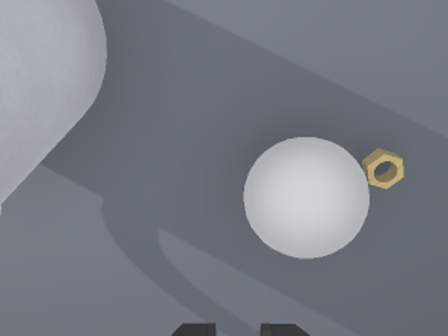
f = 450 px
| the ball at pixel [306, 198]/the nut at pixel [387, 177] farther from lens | The nut |
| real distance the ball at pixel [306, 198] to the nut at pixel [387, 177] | 2.1in |
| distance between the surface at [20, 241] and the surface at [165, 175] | 2.9in |
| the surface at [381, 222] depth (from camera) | 7.5in |
